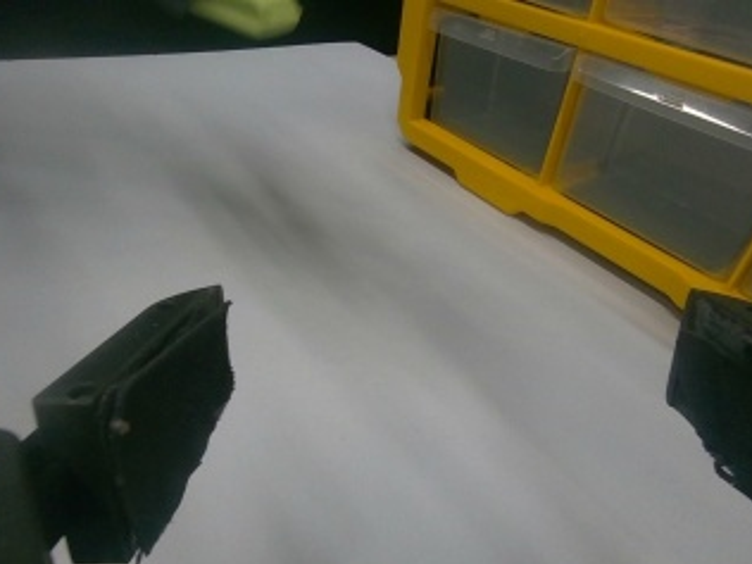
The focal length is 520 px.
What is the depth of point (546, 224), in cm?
33.8
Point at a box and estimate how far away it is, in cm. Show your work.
Position in the image: (679, 160)
Endpoints: (647, 238), (695, 91)
Span in the image = √((695 - 647)² + (238 - 91)²) = 155 px
Physical span ≈ 7.8 cm
Depth = focal length · physical span / span in the image = 520 · 7.8 / 155 = 26.2 cm
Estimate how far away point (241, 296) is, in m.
0.251
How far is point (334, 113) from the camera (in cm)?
45.5
